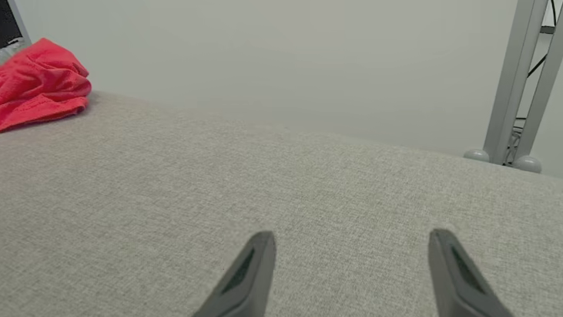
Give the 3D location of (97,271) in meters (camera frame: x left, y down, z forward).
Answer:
(0.081, 0.051, 0.183)

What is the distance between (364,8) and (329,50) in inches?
3.24

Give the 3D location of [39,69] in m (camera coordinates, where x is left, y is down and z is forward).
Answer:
(0.205, -0.076, 0.365)

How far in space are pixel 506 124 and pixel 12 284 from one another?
539 millimetres

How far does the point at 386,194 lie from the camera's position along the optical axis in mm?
223

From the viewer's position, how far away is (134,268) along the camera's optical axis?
0.598ft

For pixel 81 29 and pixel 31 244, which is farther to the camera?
pixel 81 29

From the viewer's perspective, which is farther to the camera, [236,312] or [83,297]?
[83,297]

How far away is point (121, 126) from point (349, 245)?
23.9cm

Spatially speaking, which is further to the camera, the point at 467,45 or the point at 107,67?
the point at 107,67

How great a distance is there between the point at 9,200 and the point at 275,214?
156 millimetres

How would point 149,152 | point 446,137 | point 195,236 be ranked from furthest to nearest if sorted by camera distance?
point 446,137, point 149,152, point 195,236

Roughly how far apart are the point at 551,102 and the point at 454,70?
0.438 ft

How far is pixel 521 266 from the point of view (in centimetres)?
16.2

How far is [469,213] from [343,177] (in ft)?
0.265

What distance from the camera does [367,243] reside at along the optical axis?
185mm

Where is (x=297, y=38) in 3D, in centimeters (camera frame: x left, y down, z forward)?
(-2.7, -18.1, 59.3)

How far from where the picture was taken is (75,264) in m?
0.188

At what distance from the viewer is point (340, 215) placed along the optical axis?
207mm

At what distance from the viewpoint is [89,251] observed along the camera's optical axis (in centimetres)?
19.5

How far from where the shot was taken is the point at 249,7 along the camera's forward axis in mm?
611

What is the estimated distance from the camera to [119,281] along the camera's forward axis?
0.575 feet

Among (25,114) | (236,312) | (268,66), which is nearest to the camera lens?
(236,312)
